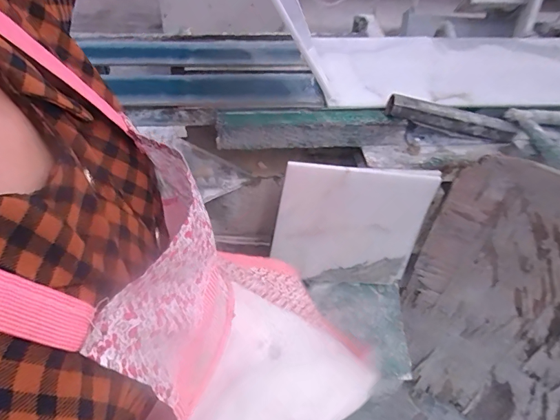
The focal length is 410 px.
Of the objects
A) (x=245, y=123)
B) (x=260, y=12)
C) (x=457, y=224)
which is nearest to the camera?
(x=245, y=123)

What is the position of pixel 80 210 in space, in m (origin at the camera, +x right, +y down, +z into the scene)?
(-0.098, 0.000, 0.199)

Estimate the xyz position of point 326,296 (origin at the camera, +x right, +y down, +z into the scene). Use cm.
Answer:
(10.8, 20.2, 94.9)

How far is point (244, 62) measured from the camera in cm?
93.3

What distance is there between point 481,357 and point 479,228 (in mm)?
371

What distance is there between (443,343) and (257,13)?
4.543 ft

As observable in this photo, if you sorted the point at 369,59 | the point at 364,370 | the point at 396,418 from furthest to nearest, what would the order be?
the point at 396,418 > the point at 369,59 > the point at 364,370

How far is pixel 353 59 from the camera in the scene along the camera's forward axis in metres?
0.936

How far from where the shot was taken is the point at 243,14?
66.34 inches

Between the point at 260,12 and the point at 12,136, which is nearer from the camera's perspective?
the point at 12,136

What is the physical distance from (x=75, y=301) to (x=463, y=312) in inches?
37.73

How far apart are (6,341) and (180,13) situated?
1897 millimetres

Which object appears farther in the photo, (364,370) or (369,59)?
(369,59)

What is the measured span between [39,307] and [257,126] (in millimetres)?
645

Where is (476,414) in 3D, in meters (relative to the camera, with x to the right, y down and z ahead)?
(0.532, 0.551, 1.098)

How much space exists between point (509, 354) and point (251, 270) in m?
0.708

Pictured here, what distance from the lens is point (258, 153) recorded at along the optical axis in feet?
2.992

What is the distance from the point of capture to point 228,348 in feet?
1.274

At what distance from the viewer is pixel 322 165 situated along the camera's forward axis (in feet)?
2.501

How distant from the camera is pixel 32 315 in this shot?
15.8 centimetres

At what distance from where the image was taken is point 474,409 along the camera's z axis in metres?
1.097

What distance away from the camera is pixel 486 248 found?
0.863 metres

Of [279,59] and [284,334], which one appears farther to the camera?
[279,59]
